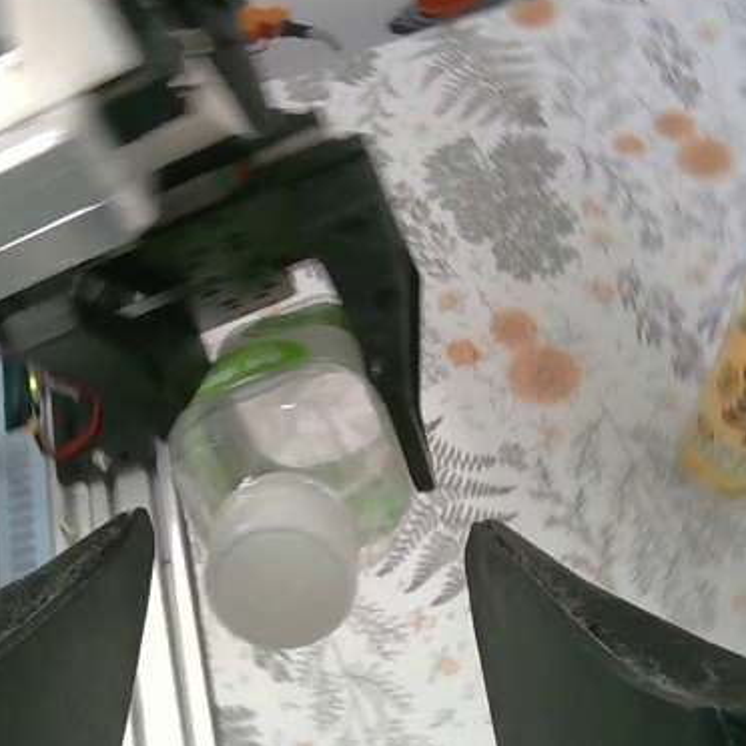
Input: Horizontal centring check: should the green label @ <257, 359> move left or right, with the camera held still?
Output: Right.
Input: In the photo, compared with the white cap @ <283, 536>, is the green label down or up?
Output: Up.
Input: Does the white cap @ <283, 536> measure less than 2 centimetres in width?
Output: No.
